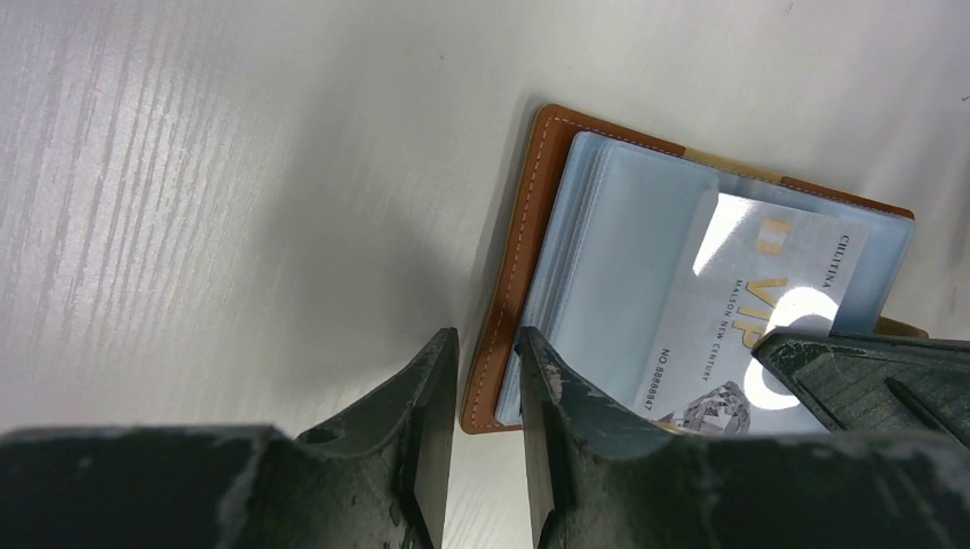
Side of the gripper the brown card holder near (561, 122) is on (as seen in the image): right
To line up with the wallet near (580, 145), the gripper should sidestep right.
